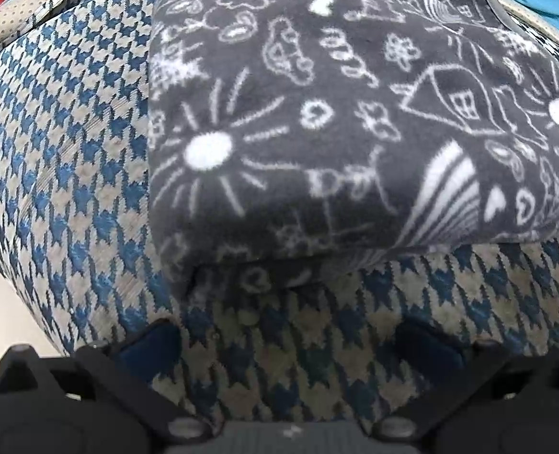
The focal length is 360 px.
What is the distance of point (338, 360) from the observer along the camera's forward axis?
137 millimetres

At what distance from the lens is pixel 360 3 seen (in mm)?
133

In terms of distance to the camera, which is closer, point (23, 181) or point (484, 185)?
point (484, 185)

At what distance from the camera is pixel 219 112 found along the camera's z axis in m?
0.12

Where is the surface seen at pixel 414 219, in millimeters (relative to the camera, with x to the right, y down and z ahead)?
(42, -3, 107)

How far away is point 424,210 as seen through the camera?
0.11 metres

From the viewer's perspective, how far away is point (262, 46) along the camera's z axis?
129 millimetres

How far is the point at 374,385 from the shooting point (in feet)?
0.43

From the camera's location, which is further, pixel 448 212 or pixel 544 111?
pixel 544 111

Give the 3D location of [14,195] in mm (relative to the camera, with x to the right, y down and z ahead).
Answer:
(-170, -21, 181)

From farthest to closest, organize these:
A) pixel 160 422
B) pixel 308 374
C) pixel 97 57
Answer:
pixel 97 57, pixel 308 374, pixel 160 422

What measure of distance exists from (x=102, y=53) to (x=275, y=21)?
0.17 meters

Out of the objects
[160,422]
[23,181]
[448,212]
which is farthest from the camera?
[23,181]

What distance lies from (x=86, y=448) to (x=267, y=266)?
8.8cm

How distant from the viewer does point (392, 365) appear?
0.445 feet

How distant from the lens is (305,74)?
0.13 m

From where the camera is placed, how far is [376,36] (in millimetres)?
131

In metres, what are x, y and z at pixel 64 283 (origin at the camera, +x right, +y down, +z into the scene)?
(-0.112, 0.029, 0.159)

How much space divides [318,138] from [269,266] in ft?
0.16

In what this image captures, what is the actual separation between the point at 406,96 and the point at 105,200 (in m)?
0.15

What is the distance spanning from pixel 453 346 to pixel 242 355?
0.08 meters

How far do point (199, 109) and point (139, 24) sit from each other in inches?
8.00
